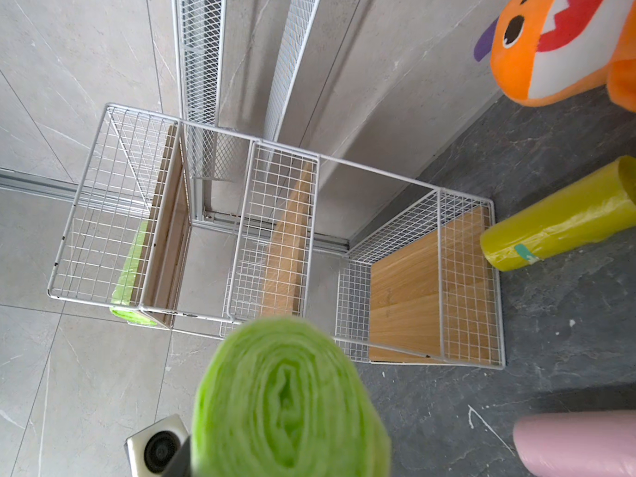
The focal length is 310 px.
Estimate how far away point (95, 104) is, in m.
0.541
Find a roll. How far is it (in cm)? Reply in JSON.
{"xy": [287, 424], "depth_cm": 7.0}
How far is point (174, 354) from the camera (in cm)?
73.2
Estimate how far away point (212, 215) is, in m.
0.839
